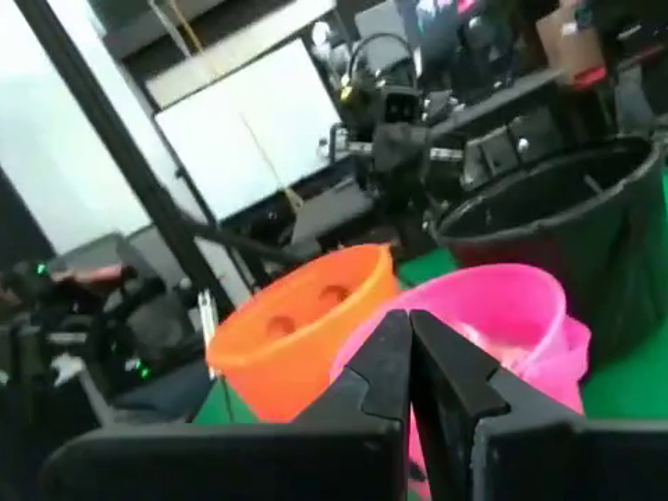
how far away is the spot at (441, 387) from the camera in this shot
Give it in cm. 7 centimeters
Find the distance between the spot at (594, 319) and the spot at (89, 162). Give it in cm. 241 centimeters
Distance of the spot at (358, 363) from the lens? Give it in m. 0.08 meters
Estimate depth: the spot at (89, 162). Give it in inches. 88 inches
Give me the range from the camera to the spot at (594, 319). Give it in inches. 12 inches
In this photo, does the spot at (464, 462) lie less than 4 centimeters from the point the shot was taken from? no
